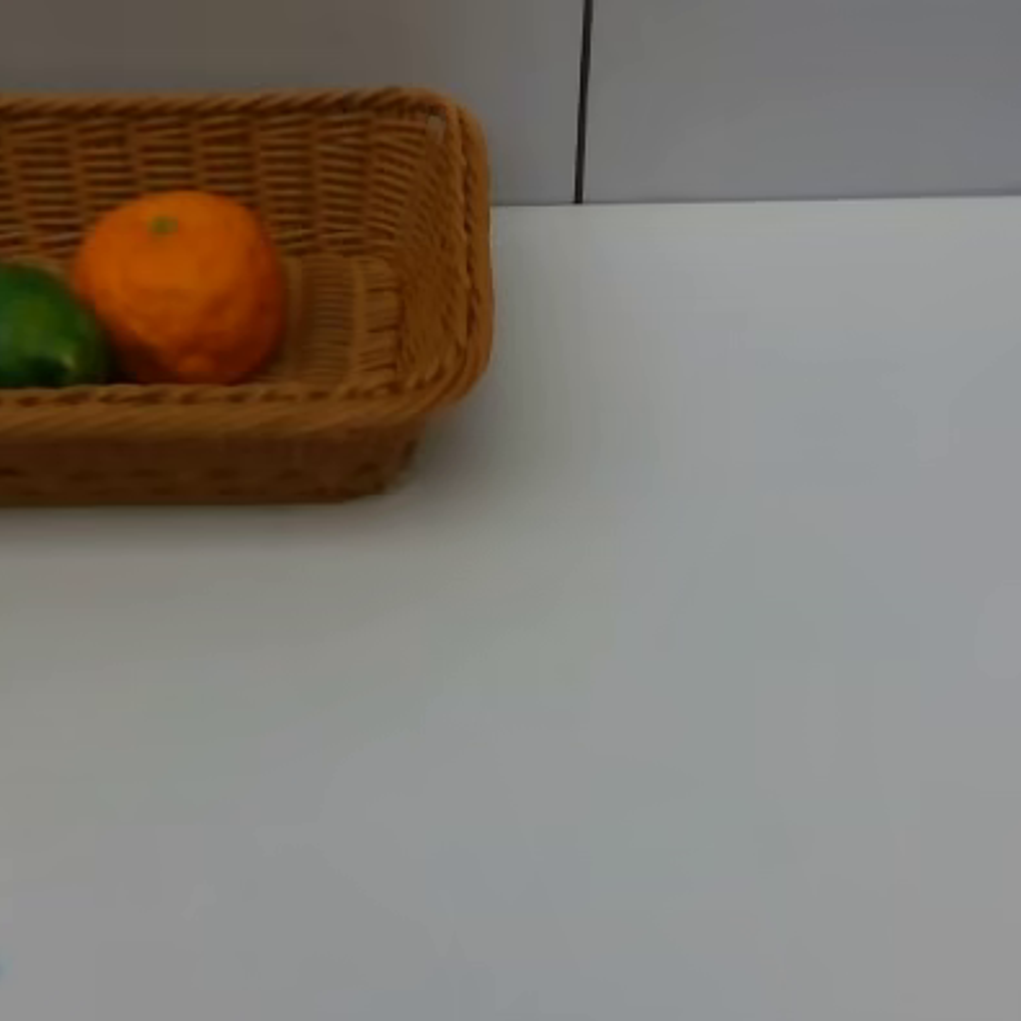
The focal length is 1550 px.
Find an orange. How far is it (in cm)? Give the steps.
Pixel: (176, 269)
Edge pixels: (76, 287), (284, 287)
Apparent size = 284 - 76 = 208 px
Real size ~ 7.6 cm
Distance from the camera = focal length * real size / apparent size = 1550 * 7.6 / 208 = 56.6 cm
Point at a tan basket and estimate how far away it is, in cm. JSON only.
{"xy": [364, 181], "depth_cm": 63.5}
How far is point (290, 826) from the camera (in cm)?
45.9
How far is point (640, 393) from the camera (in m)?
0.595
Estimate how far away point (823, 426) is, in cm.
57.8
